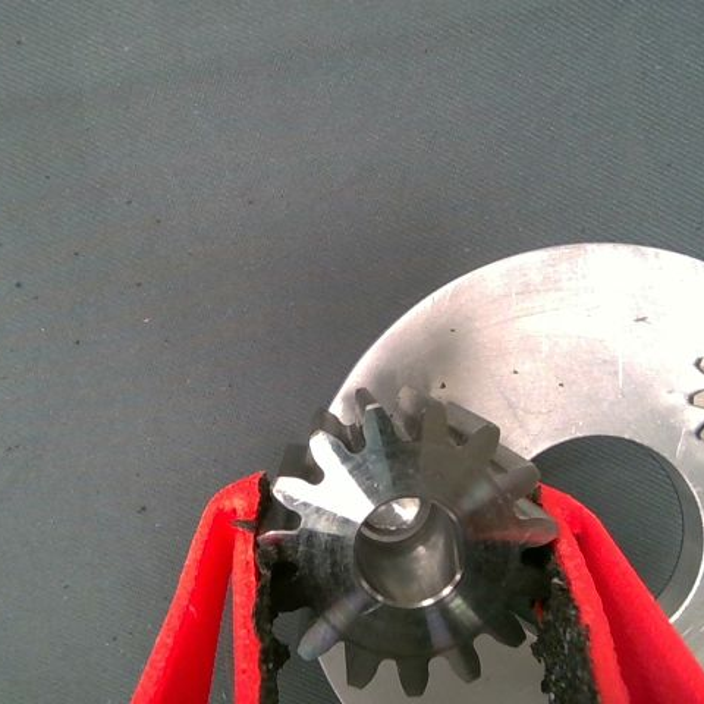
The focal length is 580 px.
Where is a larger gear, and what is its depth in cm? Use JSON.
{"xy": [398, 561], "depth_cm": 7.9}
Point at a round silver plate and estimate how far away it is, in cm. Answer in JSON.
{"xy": [563, 343], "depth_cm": 13.0}
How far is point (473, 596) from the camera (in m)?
0.077
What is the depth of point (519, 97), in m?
0.136
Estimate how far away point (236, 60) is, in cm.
13.2
